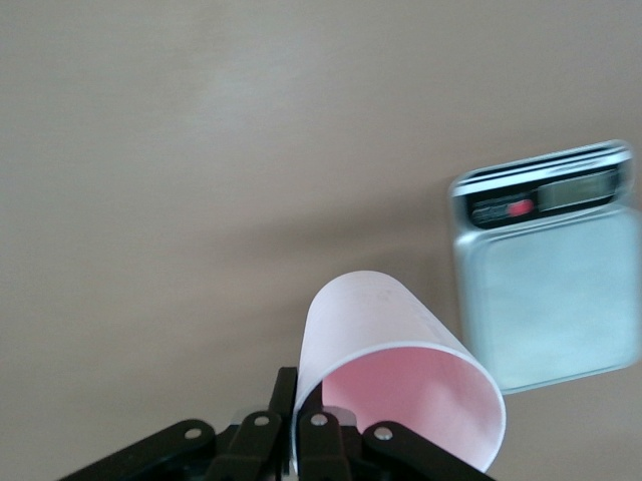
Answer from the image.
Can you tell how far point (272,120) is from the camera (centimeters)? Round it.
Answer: I'd estimate 30cm.
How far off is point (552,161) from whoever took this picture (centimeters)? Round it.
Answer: I'd estimate 31cm.
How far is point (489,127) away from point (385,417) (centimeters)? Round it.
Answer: About 25cm.
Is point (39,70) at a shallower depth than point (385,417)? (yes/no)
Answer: No
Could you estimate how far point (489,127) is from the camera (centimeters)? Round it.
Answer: The depth is 31cm.
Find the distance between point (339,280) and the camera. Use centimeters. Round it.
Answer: The camera is 20cm from point (339,280).
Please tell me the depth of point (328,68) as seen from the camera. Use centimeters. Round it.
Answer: 30cm, roughly.
